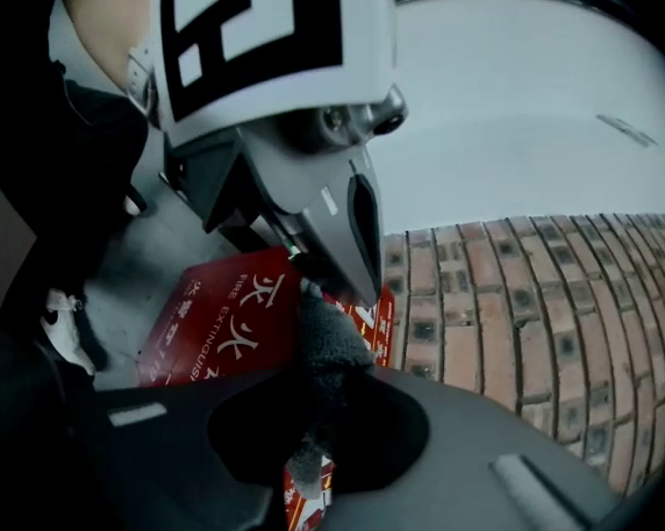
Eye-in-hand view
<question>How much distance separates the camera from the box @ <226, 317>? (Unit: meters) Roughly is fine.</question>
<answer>0.19 meters</answer>
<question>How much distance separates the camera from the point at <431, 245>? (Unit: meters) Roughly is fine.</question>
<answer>0.36 meters</answer>
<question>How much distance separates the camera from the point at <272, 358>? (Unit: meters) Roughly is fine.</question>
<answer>0.13 meters</answer>
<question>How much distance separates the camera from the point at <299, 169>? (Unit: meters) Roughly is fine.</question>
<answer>0.07 meters</answer>
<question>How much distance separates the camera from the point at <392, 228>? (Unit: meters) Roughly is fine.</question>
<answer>0.43 meters</answer>
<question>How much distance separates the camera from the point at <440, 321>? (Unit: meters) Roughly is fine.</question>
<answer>0.26 meters</answer>
